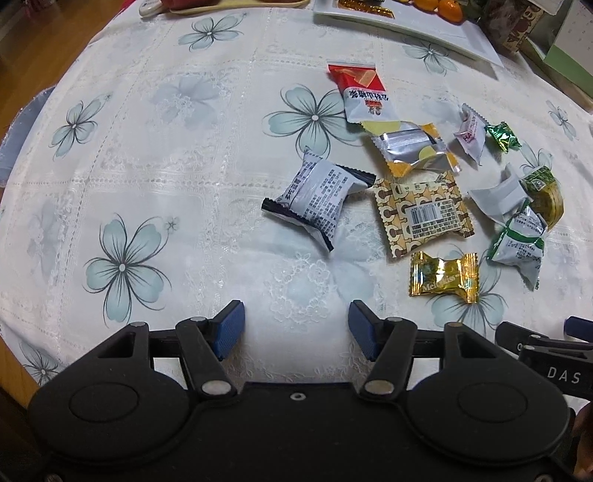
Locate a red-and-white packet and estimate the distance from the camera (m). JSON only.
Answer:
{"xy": [361, 95], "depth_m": 0.199}

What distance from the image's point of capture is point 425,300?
171 millimetres

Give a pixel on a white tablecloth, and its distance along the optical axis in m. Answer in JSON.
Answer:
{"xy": [156, 177], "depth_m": 0.187}

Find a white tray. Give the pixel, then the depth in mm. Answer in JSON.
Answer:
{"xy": [436, 27], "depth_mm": 260}

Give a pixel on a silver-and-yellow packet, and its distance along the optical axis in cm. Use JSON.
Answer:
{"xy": [413, 149], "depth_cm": 18.2}

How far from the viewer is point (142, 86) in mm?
213

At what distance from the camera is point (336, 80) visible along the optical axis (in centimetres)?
21.5

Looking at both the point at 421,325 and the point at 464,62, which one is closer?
the point at 421,325

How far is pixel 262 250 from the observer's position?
17.6cm

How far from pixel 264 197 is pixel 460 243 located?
148 mm

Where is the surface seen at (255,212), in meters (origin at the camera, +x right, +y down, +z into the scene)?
(-0.029, -0.020, 0.182)

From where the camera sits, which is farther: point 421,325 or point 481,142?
point 481,142

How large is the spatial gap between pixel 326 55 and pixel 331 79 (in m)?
0.039

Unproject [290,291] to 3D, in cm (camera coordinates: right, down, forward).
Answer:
(-0.6, 3.1, 17.0)

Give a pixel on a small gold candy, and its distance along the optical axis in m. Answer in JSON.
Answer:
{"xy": [443, 275], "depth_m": 0.161}

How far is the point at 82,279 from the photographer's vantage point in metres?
0.164

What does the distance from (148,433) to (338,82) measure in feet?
0.837

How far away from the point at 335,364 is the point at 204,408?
0.122 m

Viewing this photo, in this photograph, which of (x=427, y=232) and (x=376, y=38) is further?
(x=376, y=38)

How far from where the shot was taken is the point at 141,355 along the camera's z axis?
0.069 meters

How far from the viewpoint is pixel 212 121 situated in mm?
202

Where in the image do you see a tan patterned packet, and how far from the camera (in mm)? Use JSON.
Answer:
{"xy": [420, 215], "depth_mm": 167}

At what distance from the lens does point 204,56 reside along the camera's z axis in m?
0.224
